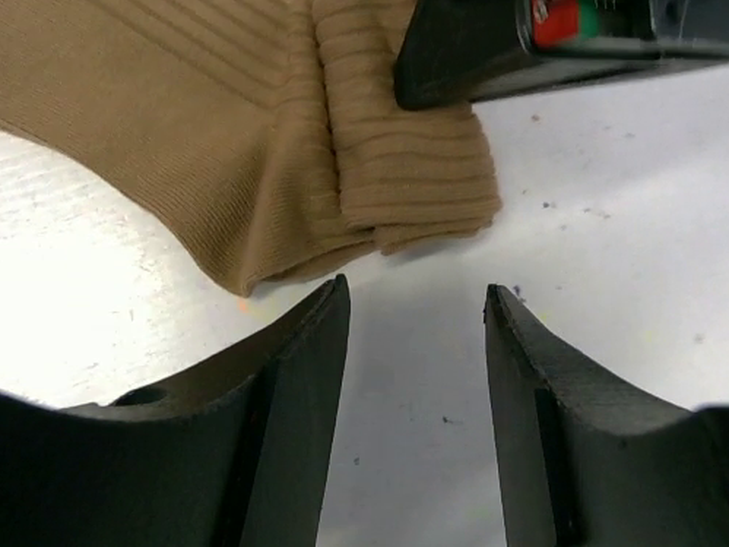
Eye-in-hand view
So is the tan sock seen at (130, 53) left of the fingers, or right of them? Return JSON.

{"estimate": "left"}

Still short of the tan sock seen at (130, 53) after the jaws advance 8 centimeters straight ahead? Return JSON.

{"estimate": false}

